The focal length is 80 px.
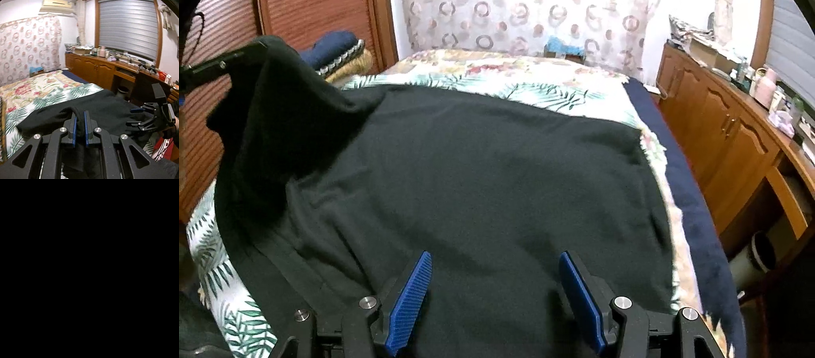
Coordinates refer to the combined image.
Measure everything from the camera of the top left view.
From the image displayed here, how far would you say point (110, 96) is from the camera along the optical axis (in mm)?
404

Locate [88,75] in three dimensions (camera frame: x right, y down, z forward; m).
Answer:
(-0.020, -0.292, 1.806)

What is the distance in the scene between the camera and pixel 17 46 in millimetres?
1204

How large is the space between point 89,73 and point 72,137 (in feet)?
5.721

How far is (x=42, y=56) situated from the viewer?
5.700 ft

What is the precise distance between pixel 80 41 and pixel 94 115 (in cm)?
220.0

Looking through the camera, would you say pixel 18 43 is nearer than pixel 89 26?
Yes

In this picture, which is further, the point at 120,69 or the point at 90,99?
the point at 120,69

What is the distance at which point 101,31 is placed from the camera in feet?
5.561

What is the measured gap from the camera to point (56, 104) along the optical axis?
0.339 m

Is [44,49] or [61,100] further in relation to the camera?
[44,49]

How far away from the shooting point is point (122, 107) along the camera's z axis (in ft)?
1.117

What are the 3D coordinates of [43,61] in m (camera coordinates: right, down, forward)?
(-1.115, -0.723, 1.810)

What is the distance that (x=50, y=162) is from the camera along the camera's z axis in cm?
3.5

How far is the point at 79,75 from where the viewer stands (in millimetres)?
2010

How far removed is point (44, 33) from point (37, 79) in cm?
128.3

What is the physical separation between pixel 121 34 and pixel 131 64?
0.656 meters
